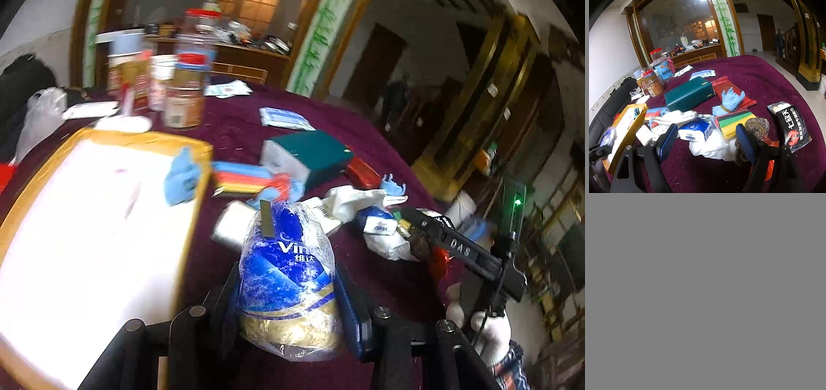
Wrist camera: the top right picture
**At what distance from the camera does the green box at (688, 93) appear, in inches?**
approx. 10 in

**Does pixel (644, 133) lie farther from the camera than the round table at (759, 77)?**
nope

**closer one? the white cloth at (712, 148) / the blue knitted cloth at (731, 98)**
the white cloth

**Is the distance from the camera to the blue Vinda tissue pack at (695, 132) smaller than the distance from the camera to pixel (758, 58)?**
yep

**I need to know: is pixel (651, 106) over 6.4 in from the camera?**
yep

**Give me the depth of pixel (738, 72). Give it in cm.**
approx. 39 cm

